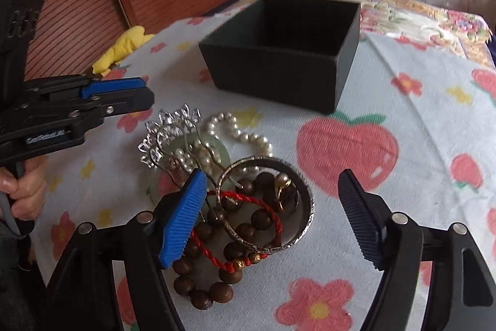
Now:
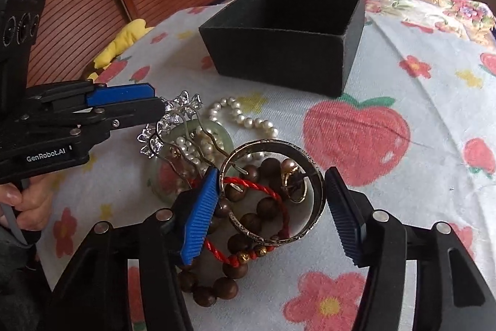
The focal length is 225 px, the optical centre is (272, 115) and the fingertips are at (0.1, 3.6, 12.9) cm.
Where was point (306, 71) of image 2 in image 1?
[300, 89]
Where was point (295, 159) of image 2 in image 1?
[288, 173]
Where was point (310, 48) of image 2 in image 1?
[303, 68]
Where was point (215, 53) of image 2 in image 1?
[213, 67]
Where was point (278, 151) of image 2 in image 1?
[271, 166]
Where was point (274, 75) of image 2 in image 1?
[269, 92]
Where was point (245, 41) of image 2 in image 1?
[241, 59]
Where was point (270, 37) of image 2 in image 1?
[267, 55]
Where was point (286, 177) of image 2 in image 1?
[280, 191]
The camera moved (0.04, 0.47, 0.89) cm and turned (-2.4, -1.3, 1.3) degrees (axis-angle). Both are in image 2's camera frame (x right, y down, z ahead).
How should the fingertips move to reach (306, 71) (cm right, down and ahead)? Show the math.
Match in image 1: (300, 89)
Lens distortion: small
Corrected for the turn = (300, 89) rotated by (2.4, 1.3, -1.3) degrees = (305, 79)
Disparity in y = 79 - 71 = 8 px, too small to triangulate
Depth by eye: about 16.8 cm
Right of the camera = (x - centre x) * depth / focal length = (306 - 272) * 16.8 / 225 = 2.5 cm
Down from the camera = (y - centre y) * depth / focal length = (71 - 115) * 16.8 / 225 = -3.3 cm
From the fingertips = (right, down, depth) - fingertips = (2.5, -3.3, 16.8) - (0.1, 3.6, 12.9) = (2.4, -6.9, 3.9) cm
If I closed now, would that point be between the fingertips? no
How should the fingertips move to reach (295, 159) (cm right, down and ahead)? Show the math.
Match in image 1: (288, 173)
Lens distortion: small
Corrected for the turn = (288, 173) rotated by (2.4, 1.3, -1.3) degrees = (294, 163)
Disparity in y = 163 - 159 = 4 px, too small to triangulate
Depth by eye: about 12.9 cm
Right of the camera = (x - centre x) * depth / focal length = (295 - 272) * 12.9 / 225 = 1.3 cm
Down from the camera = (y - centre y) * depth / focal length = (159 - 115) * 12.9 / 225 = 2.5 cm
From the fingertips = (right, down, depth) - fingertips = (1.3, 2.5, 12.9) - (0.1, 3.6, 12.9) = (1.2, -1.1, 0.0) cm
If I closed now, would that point be between the fingertips? maybe
